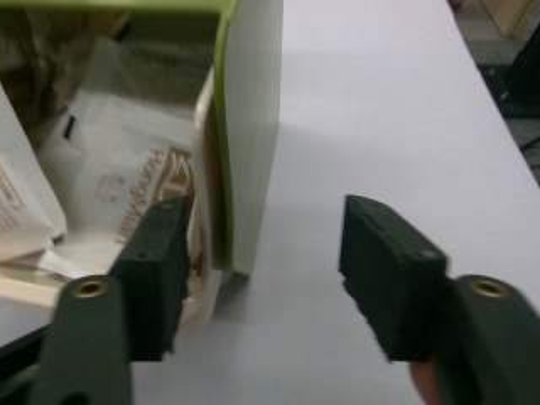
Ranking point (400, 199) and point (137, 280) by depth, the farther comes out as point (400, 199).
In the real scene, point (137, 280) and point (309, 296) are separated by 0.123m, point to point.
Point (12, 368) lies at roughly 0.058m from the camera.
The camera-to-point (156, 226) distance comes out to 0.081m.
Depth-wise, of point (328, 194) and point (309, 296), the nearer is point (309, 296).
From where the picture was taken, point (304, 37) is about 0.327m away.
